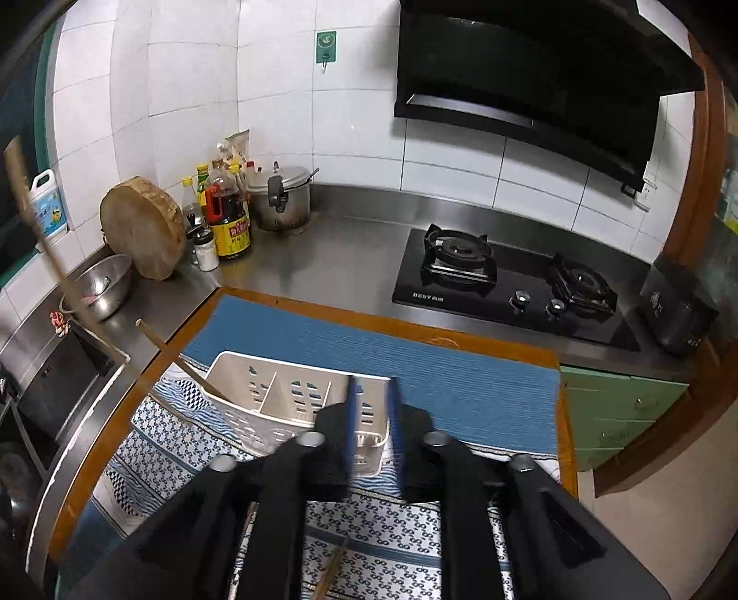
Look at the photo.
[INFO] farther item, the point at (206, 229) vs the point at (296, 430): the point at (206, 229)
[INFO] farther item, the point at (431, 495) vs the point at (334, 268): the point at (334, 268)
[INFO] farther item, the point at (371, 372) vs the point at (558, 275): the point at (558, 275)
